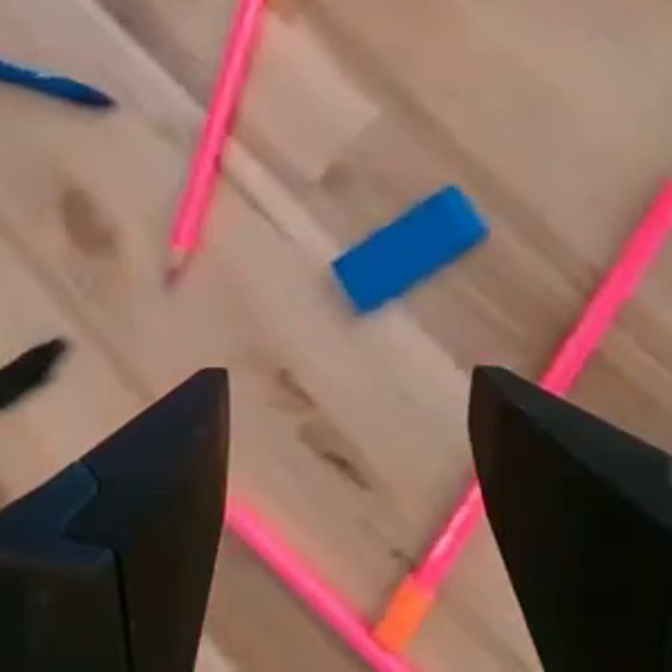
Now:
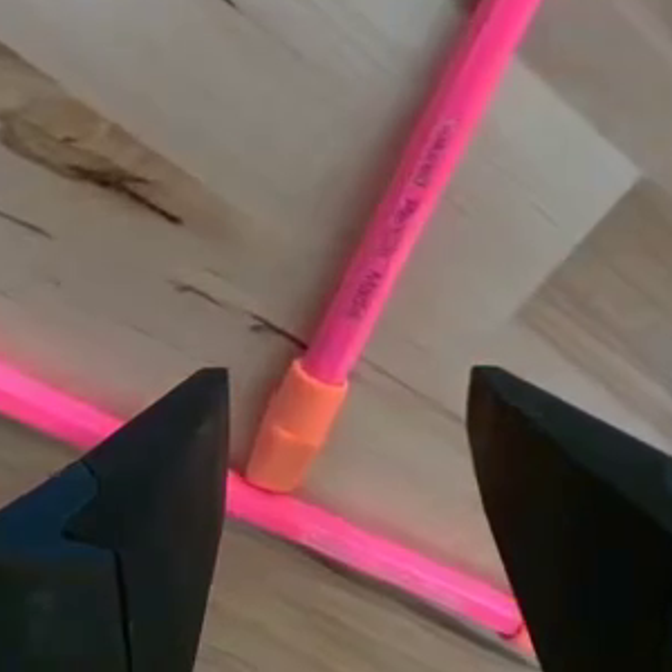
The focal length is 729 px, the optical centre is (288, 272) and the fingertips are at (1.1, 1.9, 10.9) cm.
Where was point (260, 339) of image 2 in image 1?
[394, 558]
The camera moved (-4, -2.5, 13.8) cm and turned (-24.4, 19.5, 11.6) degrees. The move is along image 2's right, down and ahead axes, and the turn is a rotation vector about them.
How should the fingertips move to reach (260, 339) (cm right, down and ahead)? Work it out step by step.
Same point in image 1: (394, 558)
Lens distortion: small
Without the rotation = (394, 558) rotated by (24.4, -19.5, -11.6) degrees = (164, 233)
Shift in y = 233 - 339 = -106 px
Pixels from centre = 233 - 272 = -39 px
Depth = (focal length * move down - pixels from centre * move ahead) / shift = (729 * (-2.5) - (-39) * 13.8) / (-106) = (-1822.5 - (-538.2)) / (-106) = -1284.3 / (-106) = 12.1 cm
Right of the camera = (x - centre x) * depth / focal length = (260 - 288) * 12.1 / 729 = -0.5 cm
Down from the camera = (y - centre y) * depth / focal length = (339 - 272) * 12.1 / 729 = 1.1 cm
From the fingertips = (right, down, depth) - fingertips = (-0.5, 1.1, 12.1) - (1.1, 1.9, 10.9) = (-1.6, -0.8, 1.2) cm
Between the fingers? maybe
